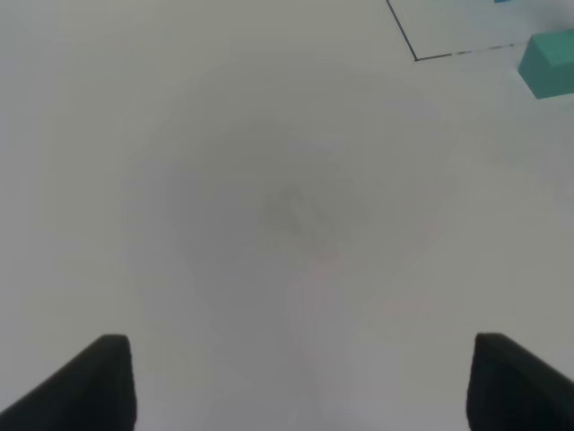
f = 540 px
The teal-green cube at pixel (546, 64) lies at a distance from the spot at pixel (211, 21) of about 12.7 inches.
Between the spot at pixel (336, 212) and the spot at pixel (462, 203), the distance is 3.8 inches.
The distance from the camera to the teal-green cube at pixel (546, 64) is 18.3 inches.
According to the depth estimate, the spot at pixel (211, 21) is 22.4 inches from the camera.
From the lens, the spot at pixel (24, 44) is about 22.1 inches away.
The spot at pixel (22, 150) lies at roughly 18.8 inches from the camera.
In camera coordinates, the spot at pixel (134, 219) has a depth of 16.9 inches.
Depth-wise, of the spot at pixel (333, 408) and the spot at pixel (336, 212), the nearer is the spot at pixel (333, 408).
